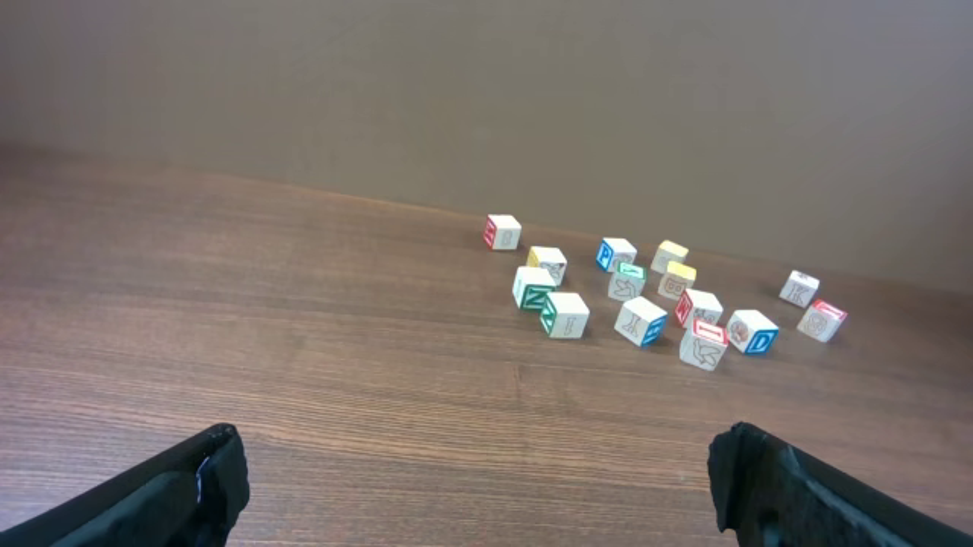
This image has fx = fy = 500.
What's the pale block located at (566, 313)'s width in centimetres? Answer in JSON. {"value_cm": 4.2}
i need the depth for the wooden cube located at (704, 339)
Give it in centimetres. Answer in JSON. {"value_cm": 42.2}
Do you know how wide the wooden cube located at (704, 339) is in centimetres? Answer in JSON. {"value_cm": 3.6}
distance camera the blue-marked cube located at (616, 251)
Give it in centimetres. Answer in JSON. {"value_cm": 54.5}
Give me the range from the camera to the pale block located at (566, 313). Give it in centimetres. Answer in JSON. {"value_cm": 41.7}
